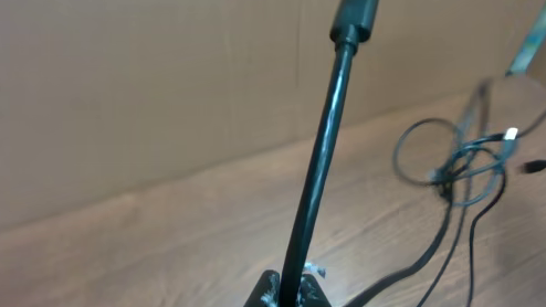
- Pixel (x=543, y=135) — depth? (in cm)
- Somewhere near 83.4 centimetres.
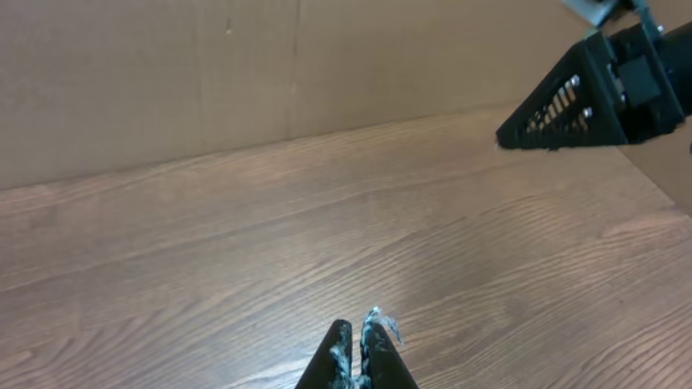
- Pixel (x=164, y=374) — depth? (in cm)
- Somewhere near 47.8 centimetres.
